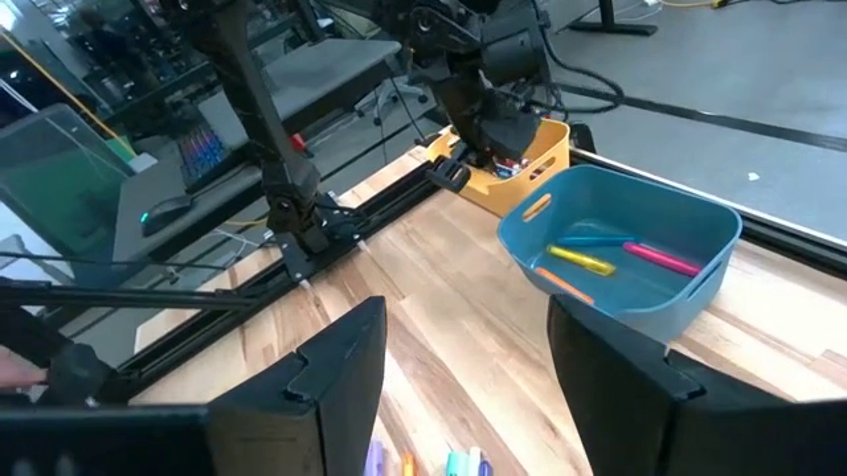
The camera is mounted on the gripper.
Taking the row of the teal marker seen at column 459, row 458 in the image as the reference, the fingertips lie above it.
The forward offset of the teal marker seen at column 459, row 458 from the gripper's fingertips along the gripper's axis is 0.186 m.
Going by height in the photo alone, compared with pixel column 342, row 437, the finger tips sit higher.
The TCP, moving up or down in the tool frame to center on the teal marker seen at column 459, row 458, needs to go 0.255 m down.
